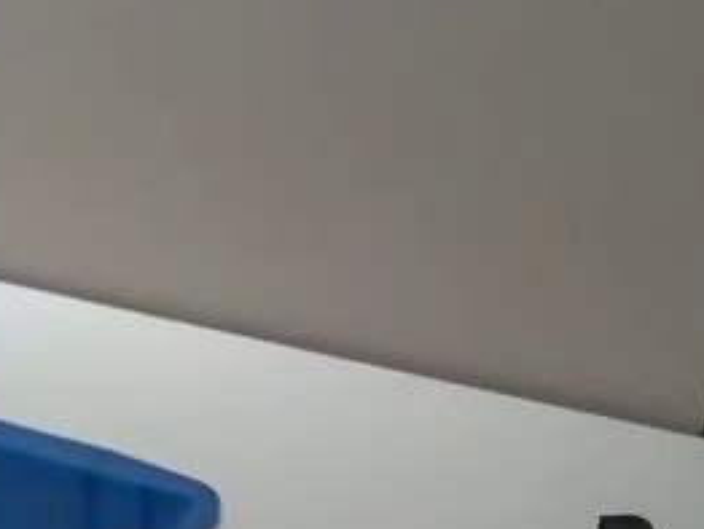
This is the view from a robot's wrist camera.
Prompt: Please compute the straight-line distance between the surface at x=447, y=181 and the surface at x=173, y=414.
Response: about 18.9 cm

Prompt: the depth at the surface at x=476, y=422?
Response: about 56.0 cm

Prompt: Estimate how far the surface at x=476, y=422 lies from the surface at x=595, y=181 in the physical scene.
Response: about 14.0 cm

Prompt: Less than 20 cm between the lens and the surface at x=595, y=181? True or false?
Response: false

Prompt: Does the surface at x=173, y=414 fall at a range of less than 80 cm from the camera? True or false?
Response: true

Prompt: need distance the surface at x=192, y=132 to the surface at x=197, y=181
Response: about 2.9 cm

